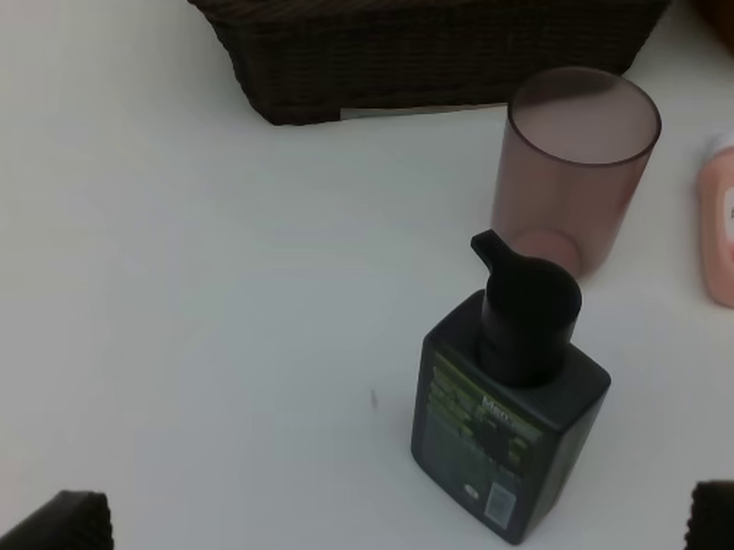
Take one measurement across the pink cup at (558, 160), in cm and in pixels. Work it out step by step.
Physical span ≈ 6.9 cm
Endpoints: (504, 137), (633, 193)
Span in the image = sqrt((633 - 504)^2 + (193 - 137)^2) = 141 px
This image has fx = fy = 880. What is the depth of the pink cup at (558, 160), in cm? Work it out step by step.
Distance = focal length * physical span / span in the image = 880 * 6.9 / 141 = 43.1 cm
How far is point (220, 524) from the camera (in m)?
0.402
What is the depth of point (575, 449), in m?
0.349
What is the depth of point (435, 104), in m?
0.574
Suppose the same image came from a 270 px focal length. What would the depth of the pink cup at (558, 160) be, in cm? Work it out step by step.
Distance = focal length * physical span / span in the image = 270 * 6.9 / 141 = 13.2 cm
